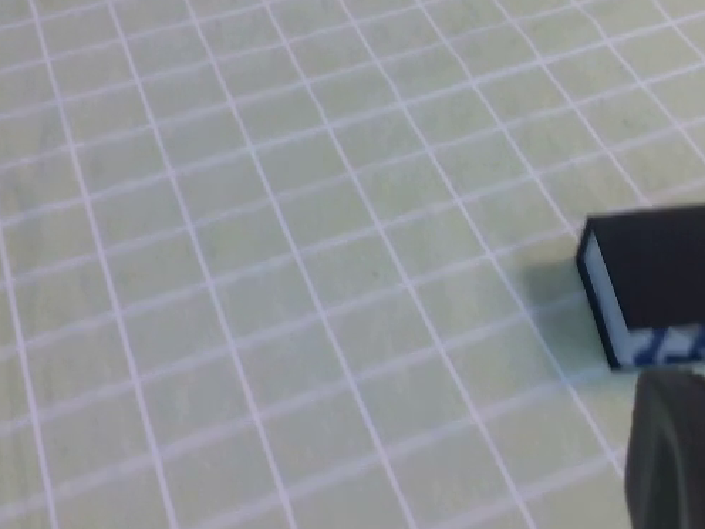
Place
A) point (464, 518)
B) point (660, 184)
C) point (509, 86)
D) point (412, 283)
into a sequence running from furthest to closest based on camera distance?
1. point (509, 86)
2. point (660, 184)
3. point (412, 283)
4. point (464, 518)

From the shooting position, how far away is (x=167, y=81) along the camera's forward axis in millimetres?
533

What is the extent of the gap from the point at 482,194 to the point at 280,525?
0.689 ft

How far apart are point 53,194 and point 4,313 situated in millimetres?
78

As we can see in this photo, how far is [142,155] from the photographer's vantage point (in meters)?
0.501

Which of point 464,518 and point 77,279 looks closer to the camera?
point 464,518

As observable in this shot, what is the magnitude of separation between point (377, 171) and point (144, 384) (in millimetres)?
174

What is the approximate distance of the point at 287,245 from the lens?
0.462 m

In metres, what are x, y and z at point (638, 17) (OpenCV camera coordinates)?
(0.185, -0.160, 0.552)

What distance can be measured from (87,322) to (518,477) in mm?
225

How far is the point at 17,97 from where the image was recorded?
529 millimetres

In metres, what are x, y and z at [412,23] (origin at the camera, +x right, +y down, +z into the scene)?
(0.039, -0.157, 0.556)

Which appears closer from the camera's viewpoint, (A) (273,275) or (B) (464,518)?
(B) (464,518)

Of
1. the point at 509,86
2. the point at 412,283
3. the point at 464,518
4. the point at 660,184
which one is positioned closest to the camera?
the point at 464,518

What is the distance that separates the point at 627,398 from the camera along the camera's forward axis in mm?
405

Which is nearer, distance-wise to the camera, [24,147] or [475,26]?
[24,147]

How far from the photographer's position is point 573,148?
49.3 centimetres

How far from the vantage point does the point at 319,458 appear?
395 millimetres

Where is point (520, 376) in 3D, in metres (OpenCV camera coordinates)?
(0.081, 0.054, 0.414)

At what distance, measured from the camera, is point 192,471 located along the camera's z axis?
15.50 inches

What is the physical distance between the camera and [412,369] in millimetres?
418

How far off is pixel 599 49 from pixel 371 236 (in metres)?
0.203

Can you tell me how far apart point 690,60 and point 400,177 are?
20.3 cm
